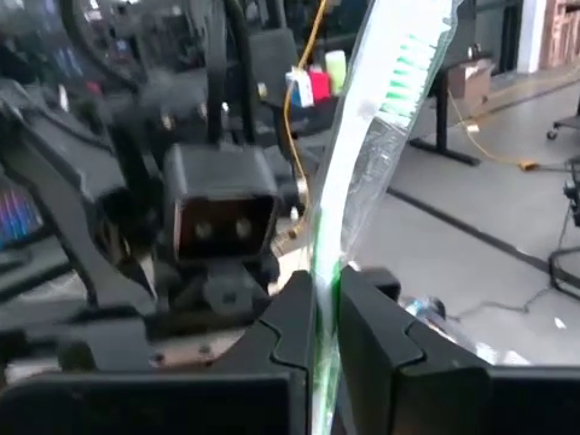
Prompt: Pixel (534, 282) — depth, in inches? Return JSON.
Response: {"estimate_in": 72.5}

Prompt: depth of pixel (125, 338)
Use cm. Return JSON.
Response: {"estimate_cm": 14.9}

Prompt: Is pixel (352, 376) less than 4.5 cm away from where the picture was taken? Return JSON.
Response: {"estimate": false}

